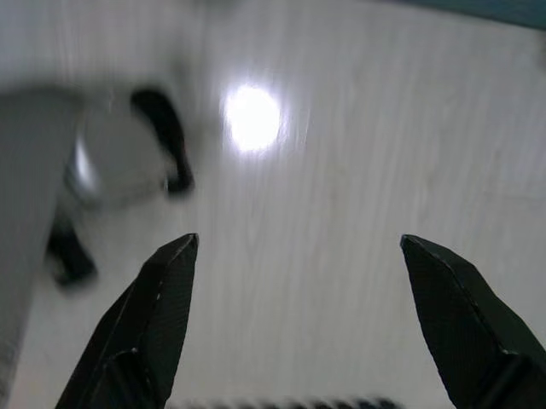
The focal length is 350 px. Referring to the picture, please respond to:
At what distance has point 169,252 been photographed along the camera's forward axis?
0.09 metres

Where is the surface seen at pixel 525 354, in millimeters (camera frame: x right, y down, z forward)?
(47, 29, 64)

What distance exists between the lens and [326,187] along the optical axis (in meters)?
0.62

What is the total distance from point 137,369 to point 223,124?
20.29 inches

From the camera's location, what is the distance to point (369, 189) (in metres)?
0.64

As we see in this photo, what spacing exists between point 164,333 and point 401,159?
2.022ft

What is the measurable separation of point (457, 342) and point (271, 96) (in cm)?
51.9

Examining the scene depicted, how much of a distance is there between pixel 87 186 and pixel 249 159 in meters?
0.39

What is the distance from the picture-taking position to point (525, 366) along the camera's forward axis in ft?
0.21

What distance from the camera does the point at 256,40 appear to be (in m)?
0.53

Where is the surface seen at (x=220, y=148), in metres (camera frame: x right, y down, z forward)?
(-0.088, -0.083, 0.568)

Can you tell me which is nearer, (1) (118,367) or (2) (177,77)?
(1) (118,367)

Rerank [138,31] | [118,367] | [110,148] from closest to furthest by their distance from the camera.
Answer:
1. [118,367]
2. [110,148]
3. [138,31]

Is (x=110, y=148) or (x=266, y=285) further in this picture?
(x=266, y=285)

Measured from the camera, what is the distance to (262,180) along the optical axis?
1.966ft

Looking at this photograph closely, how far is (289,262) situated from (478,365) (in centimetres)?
59.1

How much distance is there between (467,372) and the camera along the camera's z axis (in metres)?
0.07

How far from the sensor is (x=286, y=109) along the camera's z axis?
0.57 meters

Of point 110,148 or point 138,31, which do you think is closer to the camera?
point 110,148

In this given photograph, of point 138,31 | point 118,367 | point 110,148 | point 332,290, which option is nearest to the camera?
point 118,367

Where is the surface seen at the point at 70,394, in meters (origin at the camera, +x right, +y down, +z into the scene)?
(-0.036, 0.035, 0.060)

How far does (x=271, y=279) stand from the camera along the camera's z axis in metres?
0.66

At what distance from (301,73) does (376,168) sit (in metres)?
0.22
